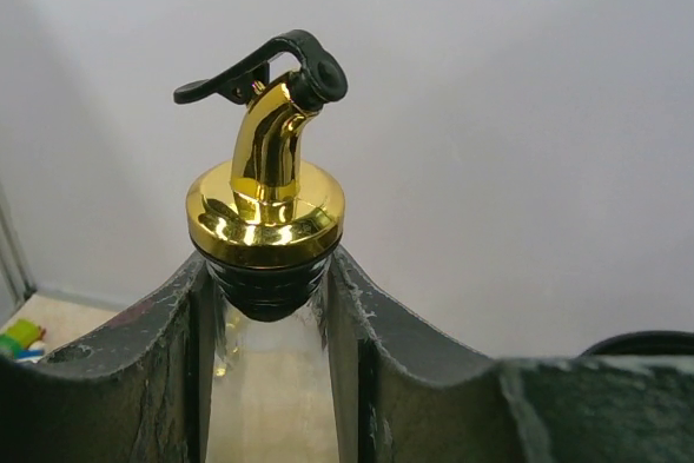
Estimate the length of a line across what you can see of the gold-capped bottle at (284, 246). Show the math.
Actual size ~ 2.7 cm
Edge pixels: (197, 246), (335, 246)
Size in pixels = 335 - 197 = 138 px
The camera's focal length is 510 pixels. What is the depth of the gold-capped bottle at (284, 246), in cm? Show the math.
Depth = focal length * actual size / size in pixels = 510 * 2.7 / 138 = 10.0 cm
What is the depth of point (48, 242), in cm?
80.4
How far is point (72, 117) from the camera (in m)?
0.669
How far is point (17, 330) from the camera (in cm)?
69.8
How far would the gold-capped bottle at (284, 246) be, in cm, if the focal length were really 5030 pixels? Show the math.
Depth = focal length * actual size / size in pixels = 5030 * 2.7 / 138 = 98.4 cm
